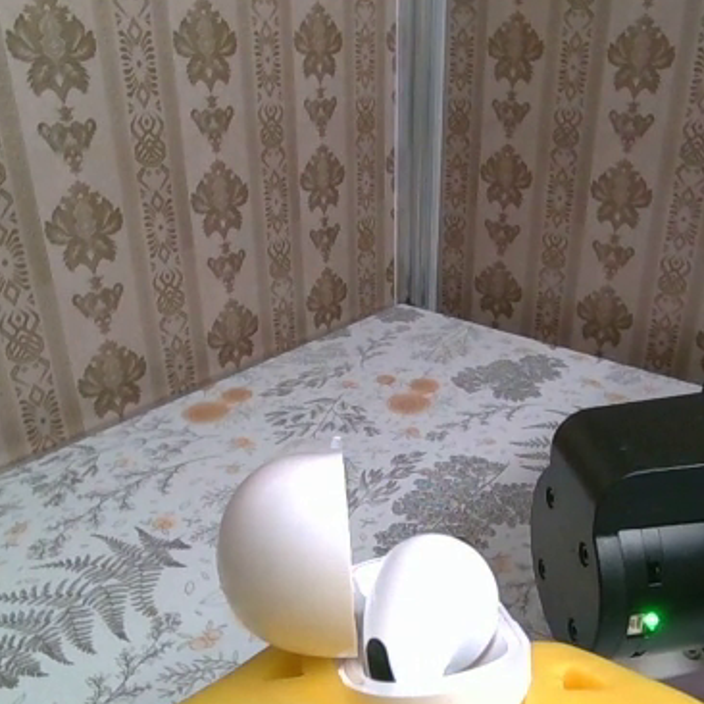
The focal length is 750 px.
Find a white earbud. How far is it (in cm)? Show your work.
Pixel: (429, 608)
Opposite edges: (364, 608), (497, 608)
Apparent span = 497 - 364 = 133 px
Real span: about 1.5 cm
Depth = focal length * real span / apparent span = 750 * 1.5 / 133 = 8.5 cm
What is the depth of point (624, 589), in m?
0.192
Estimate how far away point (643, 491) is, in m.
0.190
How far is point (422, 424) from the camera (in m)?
0.659
